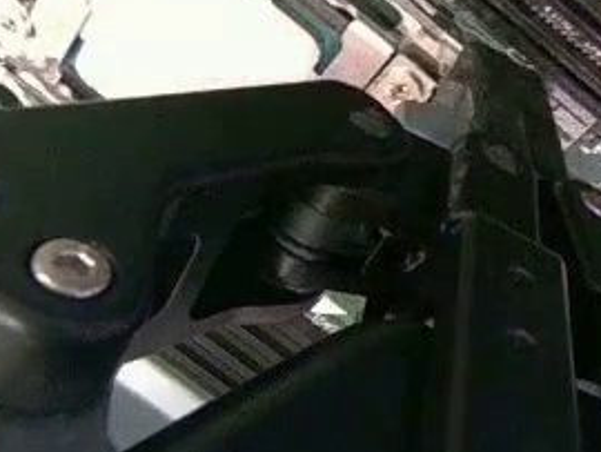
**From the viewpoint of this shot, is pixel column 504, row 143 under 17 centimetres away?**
yes

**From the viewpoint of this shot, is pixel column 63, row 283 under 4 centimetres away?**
no

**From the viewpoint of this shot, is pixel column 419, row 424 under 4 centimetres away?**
no

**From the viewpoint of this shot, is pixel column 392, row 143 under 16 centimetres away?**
yes

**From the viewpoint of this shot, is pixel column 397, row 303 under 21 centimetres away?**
yes

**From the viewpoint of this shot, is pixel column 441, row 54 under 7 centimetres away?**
no

